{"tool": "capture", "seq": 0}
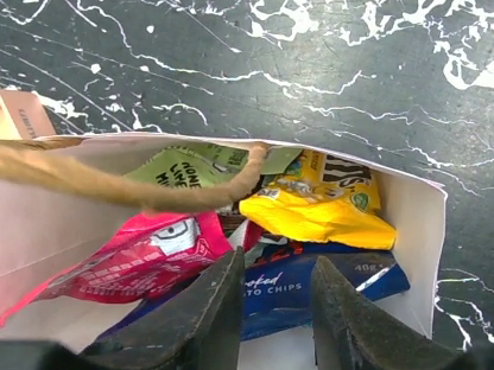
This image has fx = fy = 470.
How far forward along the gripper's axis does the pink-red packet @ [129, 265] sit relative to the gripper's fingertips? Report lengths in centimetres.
about 1.6 cm
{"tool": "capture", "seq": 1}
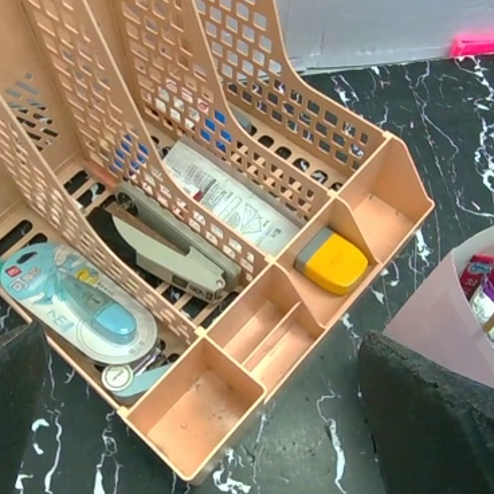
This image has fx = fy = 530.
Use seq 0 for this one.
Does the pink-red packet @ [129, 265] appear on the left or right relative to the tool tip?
left
